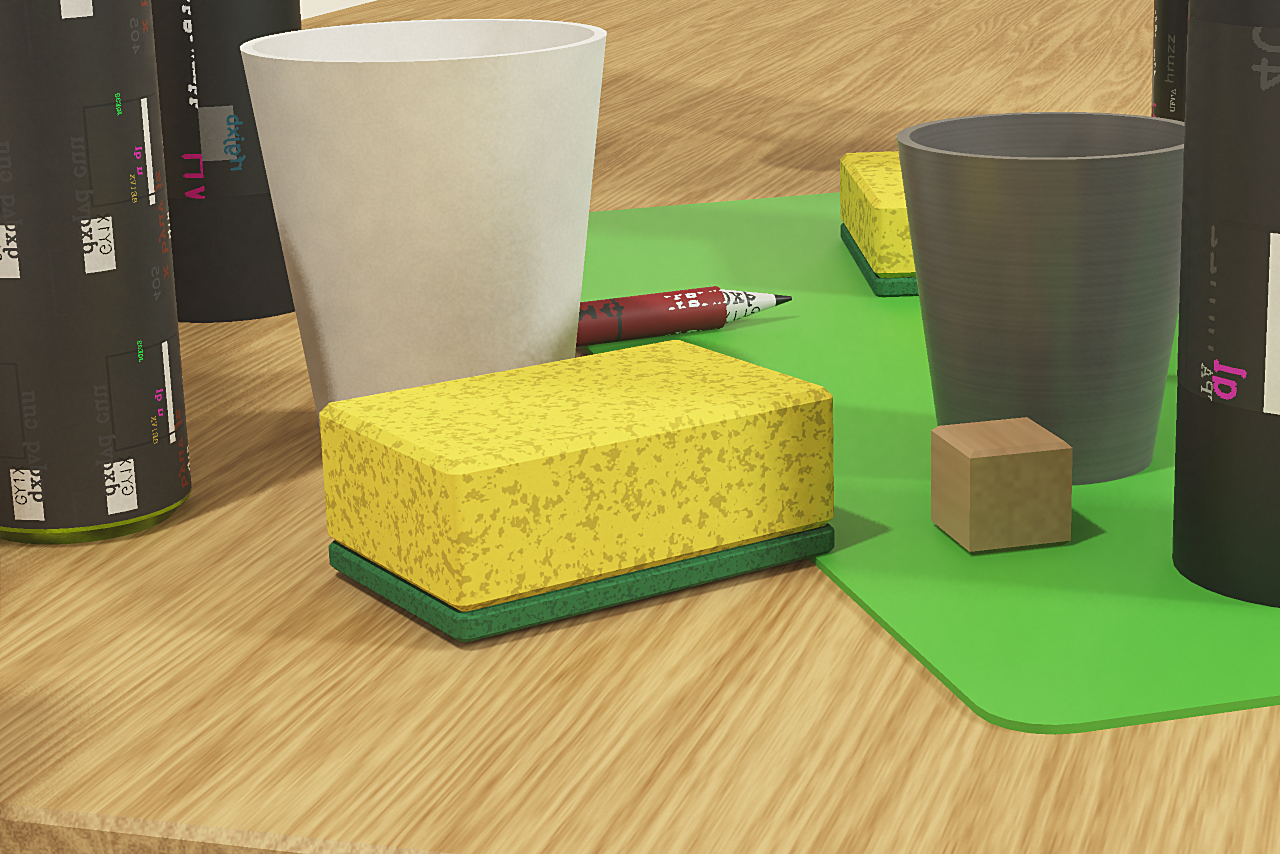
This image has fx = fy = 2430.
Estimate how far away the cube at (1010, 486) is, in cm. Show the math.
Actual size ≈ 3.1 cm
Edge pixels: (931, 486), (1071, 486)
Size in pixels = 1071 − 931 = 140 px
Depth = focal length × actual size / size in pixels = 2430 × 3.1 / 140 = 53.8 cm
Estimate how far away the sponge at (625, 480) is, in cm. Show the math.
Actual size ≈ 10.9 cm
Edge pixels: (329, 534), (832, 443)
Size in pixels = √((832 − 329)² + (534 − 443)²) = 511 px
Depth = focal length × actual size / size in pixels = 2430 × 10.9 / 511 = 51.8 cm
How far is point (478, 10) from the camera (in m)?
1.695
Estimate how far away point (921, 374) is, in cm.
67.3
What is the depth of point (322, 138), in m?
0.578
